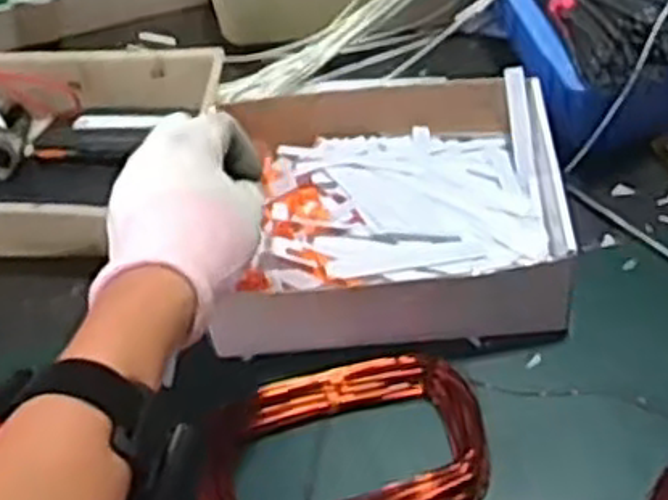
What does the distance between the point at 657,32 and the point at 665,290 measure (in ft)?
0.60

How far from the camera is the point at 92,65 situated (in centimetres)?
82.2

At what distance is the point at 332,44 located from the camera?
0.84m

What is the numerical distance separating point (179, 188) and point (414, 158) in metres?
0.25

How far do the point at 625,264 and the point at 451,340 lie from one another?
139 mm

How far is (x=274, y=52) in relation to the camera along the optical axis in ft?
2.85

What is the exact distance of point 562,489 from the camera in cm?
60.3

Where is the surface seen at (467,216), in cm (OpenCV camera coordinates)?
(9.5, -2.4, 70.1)

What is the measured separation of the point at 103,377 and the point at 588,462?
0.31 metres

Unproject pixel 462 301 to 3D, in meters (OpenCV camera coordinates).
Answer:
(0.089, 0.035, 0.680)

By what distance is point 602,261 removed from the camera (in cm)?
70.8

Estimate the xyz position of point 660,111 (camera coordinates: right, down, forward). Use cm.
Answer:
(24.4, -10.3, 72.9)

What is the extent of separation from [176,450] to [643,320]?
1.131 ft

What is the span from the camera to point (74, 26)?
92.5cm

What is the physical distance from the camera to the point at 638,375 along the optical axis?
65.5 cm

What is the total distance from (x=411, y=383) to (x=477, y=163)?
0.593 ft

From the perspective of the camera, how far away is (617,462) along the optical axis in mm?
611

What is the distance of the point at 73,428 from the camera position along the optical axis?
0.43 meters
